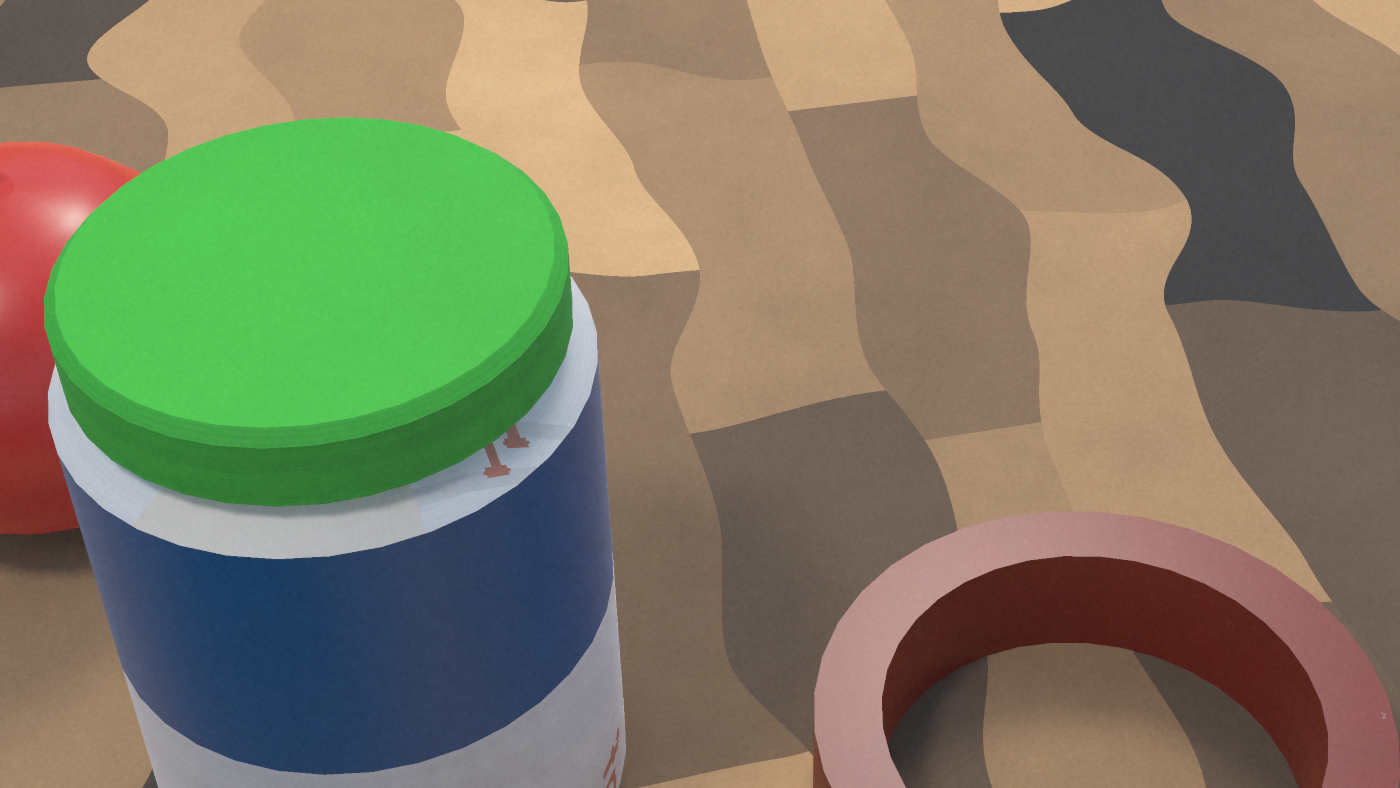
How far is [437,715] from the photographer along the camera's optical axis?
334 millimetres

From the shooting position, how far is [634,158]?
545 millimetres

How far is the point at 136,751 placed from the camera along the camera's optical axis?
0.41 metres

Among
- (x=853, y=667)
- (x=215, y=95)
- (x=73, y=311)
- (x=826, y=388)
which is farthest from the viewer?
(x=215, y=95)

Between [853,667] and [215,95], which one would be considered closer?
[853,667]

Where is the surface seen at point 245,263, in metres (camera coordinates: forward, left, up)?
(0.324, 0.067, 0.019)

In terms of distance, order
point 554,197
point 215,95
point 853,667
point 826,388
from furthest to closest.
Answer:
point 215,95 → point 554,197 → point 826,388 → point 853,667

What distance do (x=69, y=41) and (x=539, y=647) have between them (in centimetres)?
31.9

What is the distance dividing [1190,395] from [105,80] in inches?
11.53

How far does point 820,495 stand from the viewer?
0.46 metres

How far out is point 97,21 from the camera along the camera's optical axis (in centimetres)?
59.8

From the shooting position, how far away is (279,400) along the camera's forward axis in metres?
0.30

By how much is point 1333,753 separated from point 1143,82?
0.24 meters

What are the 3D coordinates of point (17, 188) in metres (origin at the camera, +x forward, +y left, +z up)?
(0.417, 0.129, 0.039)

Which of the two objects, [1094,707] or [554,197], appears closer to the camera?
[1094,707]

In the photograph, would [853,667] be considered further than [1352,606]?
No

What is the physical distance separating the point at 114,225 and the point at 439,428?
0.07m

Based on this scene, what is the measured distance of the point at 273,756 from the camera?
0.34 metres

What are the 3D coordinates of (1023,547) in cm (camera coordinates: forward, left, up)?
(40.9, -6.0, -2.9)

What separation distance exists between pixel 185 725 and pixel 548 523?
0.221ft

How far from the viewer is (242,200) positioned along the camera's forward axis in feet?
1.10

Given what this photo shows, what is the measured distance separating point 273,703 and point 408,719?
0.02 meters

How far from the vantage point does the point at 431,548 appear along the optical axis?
1.022 ft
